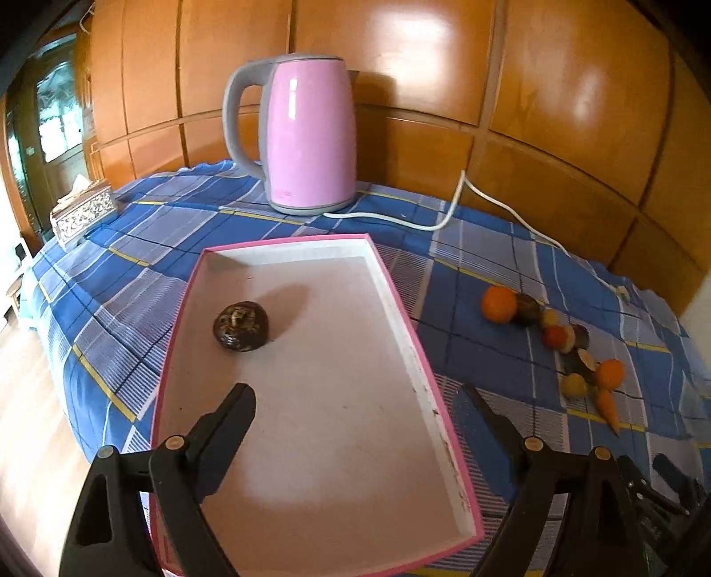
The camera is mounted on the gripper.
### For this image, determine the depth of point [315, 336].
225 millimeters

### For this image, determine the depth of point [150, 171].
666 millimeters

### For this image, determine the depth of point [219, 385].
184 millimeters

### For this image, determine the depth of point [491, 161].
394 millimeters

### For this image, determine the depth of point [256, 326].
202 millimeters

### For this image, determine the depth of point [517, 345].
241 millimeters

